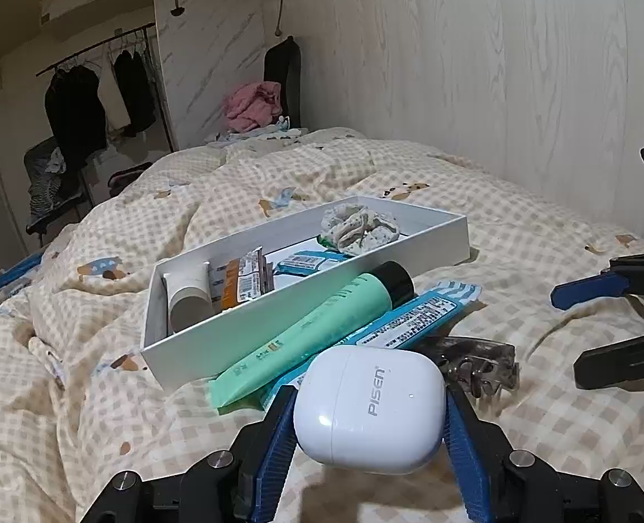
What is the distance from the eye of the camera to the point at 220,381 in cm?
19.0

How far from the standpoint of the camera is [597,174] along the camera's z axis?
0.494m

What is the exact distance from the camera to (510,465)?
0.062 metres

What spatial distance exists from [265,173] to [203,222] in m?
0.143

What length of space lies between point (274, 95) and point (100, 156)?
157.1 centimetres

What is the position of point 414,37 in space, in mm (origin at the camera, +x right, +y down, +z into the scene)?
(234, -657, 811)

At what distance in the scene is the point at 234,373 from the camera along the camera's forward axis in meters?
0.187

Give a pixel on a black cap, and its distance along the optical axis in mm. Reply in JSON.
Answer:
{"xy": [396, 283], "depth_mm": 215}

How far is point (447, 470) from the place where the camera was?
120 millimetres

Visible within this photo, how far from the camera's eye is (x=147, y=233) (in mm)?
458

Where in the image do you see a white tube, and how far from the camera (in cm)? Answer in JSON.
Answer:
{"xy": [187, 295], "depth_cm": 22.7}

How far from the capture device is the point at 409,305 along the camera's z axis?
19.7 centimetres

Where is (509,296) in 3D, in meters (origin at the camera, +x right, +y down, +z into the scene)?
(0.118, 0.020, 0.194)

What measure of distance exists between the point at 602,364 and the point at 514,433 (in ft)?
0.169

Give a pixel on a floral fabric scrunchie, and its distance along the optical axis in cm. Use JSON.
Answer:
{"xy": [358, 228], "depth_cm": 30.3}

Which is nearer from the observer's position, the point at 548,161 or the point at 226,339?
the point at 226,339

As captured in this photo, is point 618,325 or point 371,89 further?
point 371,89

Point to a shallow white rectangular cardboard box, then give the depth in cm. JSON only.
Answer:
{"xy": [310, 287], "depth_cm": 22.3}

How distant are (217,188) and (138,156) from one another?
2321 mm

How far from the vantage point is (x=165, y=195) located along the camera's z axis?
0.525 m

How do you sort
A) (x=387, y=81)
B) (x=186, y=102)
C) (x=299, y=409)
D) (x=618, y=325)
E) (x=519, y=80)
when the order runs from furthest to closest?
(x=186, y=102) > (x=387, y=81) > (x=519, y=80) > (x=618, y=325) > (x=299, y=409)
